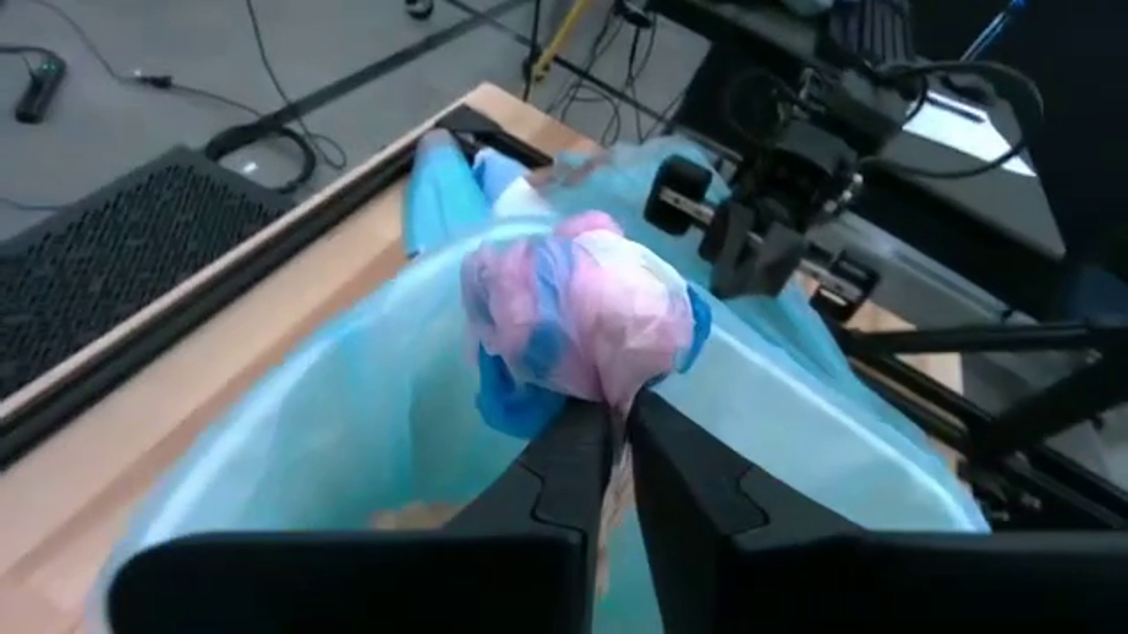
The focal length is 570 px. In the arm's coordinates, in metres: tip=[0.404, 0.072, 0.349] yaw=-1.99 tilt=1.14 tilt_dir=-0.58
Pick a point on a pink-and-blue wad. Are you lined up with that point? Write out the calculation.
Pink-and-blue wad: pixel (582, 326)
Where the gripper would land if it went straight down: (621, 422)
Error right in the picture ≈ -0.013 m
Error up in the picture ≈ 0.010 m
Picture right, in the arm's axes = (cos(yaw), sin(yaw)) = (cos(-1.99), sin(-1.99)) = (-0.407, -0.913)
Picture up, in the arm's axes = (-sin(yaw), cos(yaw)) = (0.913, -0.407)
Move = error right × picture right + error up × picture up = -0.013 × (-0.407, -0.913) + 0.010 × (0.913, -0.407) = (0.014, 0.008) m
Target = tip + move = (0.404, 0.072) + (0.014, 0.008) = (0.418, 0.080) m
Length of the move = √(0.014² + 0.008²) = 0.016 m
Lined up (within 0.02 m)? 0.016 < 0.02, so yes
